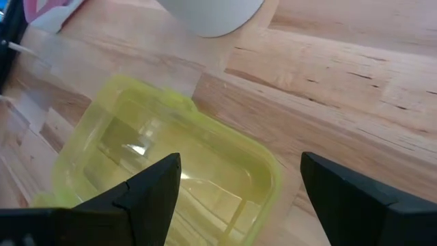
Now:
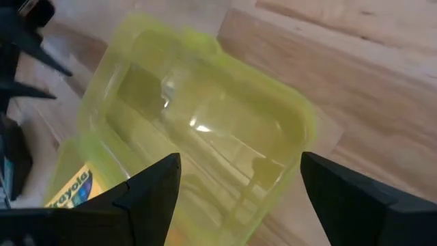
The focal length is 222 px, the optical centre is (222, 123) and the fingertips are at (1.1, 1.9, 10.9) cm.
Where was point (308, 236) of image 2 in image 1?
out of view
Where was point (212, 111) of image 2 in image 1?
[189, 159]
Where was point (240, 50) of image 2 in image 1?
[212, 107]
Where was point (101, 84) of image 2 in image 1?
[81, 137]
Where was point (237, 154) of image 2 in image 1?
[215, 201]
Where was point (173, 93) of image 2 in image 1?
[150, 144]
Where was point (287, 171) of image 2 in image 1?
[261, 211]
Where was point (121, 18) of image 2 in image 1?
[105, 77]
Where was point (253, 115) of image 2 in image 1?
[227, 163]
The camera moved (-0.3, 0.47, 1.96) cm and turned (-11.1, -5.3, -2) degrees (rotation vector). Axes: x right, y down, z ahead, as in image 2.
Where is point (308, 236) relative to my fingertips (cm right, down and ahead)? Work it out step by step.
Same point in image 1: out of view, so can't triangulate
Depth by eye ≈ 13.8 cm
Right of the camera = (x − centre x) × depth ÷ focal length = (308 − 222) × 13.8 ÷ 222 = 5.3 cm
Down from the camera = (y − centre y) × depth ÷ focal length = (236 − 123) × 13.8 ÷ 222 = 7.0 cm
From the fingertips = (right, down, depth) − fingertips = (5.3, 7.0, 13.8) − (1.1, 1.9, 10.9) = (4.2, 5.1, 2.9) cm
Between the fingers? no
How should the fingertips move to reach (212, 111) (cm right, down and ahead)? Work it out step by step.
Same point in image 1: (189, 159)
Lens distortion: small
With the camera's turn undone = (189, 159) rotated by (11.1, 5.3, 2) degrees = (210, 115)
Disparity in y = 115 − 111 = 4 px, too small to triangulate
Depth by eye ≈ 18.0 cm
Right of the camera = (x − centre x) × depth ÷ focal length = (212 − 222) × 18.0 ÷ 222 = -0.8 cm
Down from the camera = (y − centre y) × depth ÷ focal length = (111 − 123) × 18.0 ÷ 222 = -1.0 cm
From the fingertips = (right, down, depth) − fingertips = (-0.8, -1.0, 18.0) − (1.1, 1.9, 10.9) = (-1.9, -2.9, 7.1) cm
Between the fingers? no
